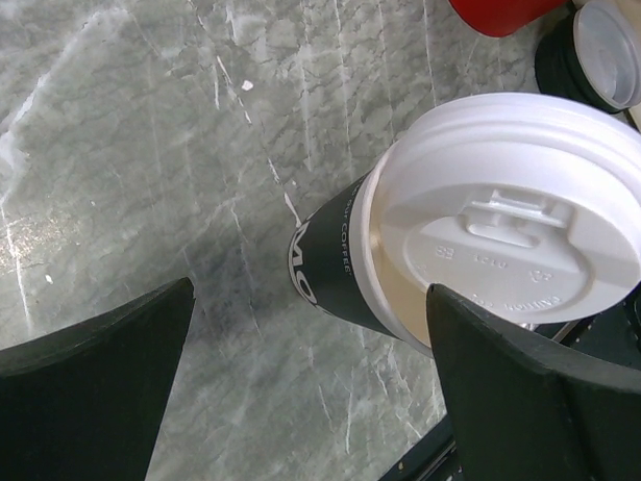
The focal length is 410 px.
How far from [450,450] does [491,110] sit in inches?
10.57

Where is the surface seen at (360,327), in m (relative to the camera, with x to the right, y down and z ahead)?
(0.025, 0.055, 0.260)

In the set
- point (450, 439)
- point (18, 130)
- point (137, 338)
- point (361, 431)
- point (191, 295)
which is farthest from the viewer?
point (450, 439)

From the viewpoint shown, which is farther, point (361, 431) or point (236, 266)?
point (361, 431)

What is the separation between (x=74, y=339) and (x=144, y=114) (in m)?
0.15

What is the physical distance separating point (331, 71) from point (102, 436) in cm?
23.3

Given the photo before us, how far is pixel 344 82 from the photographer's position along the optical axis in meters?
0.26

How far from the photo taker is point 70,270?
0.628ft

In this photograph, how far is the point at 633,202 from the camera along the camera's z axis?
0.329ft

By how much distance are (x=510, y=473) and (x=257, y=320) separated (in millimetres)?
165

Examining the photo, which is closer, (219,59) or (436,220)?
(436,220)

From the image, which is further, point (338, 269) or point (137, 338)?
point (338, 269)

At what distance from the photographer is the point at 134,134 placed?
0.677 feet

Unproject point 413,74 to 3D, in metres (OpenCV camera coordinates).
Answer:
(0.066, -0.118, 0.287)

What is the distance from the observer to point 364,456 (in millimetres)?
257

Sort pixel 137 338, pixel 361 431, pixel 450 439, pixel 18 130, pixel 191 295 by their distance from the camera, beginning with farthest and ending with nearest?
pixel 450 439 → pixel 361 431 → pixel 18 130 → pixel 191 295 → pixel 137 338

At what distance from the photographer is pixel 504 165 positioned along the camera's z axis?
0.10 m

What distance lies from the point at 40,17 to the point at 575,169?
232mm

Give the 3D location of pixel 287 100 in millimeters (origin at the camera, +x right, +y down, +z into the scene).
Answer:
(-20, -84, 244)

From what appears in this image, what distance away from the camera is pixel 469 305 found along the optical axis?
0.12 m

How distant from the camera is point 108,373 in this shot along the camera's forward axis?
0.09m

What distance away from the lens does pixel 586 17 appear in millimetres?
313

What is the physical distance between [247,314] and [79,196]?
0.338ft
